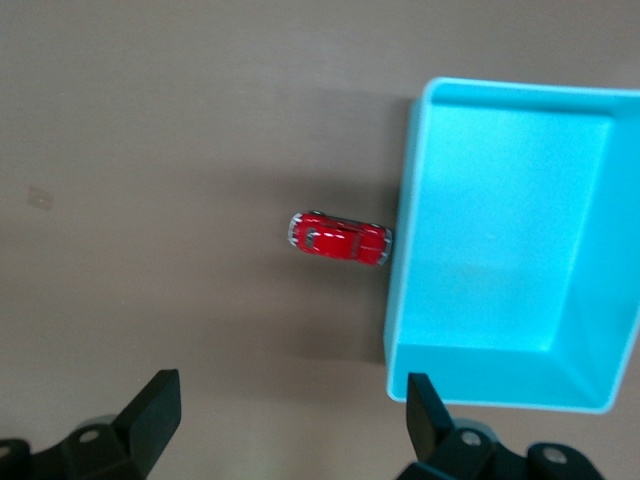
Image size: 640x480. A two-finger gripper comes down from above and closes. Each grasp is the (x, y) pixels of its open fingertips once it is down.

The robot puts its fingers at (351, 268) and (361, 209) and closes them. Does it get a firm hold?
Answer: Yes

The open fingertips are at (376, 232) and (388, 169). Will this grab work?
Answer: No

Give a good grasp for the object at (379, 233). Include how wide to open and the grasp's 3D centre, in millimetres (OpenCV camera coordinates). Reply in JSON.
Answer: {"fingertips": [[339, 264], [346, 205]], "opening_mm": 71, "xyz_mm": [24, -6, 450]}

